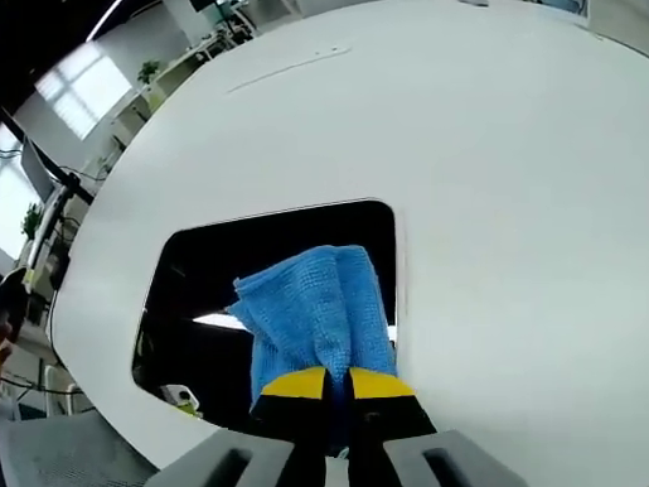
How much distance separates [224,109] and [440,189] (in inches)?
15.35

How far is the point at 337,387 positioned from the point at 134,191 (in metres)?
0.479

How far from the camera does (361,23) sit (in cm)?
46.7

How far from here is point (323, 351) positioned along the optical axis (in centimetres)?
10.8

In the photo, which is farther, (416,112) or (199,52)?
(199,52)

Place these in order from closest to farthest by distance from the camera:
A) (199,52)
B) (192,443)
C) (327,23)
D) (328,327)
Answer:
(328,327), (192,443), (327,23), (199,52)

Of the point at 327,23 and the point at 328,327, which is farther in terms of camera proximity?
the point at 327,23

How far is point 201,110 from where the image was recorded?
454mm

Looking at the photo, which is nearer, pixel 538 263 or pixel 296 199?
pixel 538 263

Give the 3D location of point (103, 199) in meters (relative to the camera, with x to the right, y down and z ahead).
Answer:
(-0.548, -0.112, 0.483)

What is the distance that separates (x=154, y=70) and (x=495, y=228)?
15.772 ft

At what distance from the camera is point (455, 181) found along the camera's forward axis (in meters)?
0.171

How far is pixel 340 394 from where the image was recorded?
10.0 centimetres

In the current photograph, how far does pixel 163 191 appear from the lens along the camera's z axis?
1.057 feet

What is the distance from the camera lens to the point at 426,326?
0.435 feet

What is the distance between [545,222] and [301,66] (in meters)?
0.429

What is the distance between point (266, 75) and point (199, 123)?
15.3 cm

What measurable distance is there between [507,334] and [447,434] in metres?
0.087

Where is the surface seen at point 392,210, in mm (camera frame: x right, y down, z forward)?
(45, -22, 172)

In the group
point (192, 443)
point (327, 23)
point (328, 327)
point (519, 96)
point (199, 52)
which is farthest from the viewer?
point (199, 52)

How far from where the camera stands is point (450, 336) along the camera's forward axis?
125 millimetres

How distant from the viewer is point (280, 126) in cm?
28.6

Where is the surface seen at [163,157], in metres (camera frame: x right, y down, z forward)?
(-0.293, -0.158, 0.399)
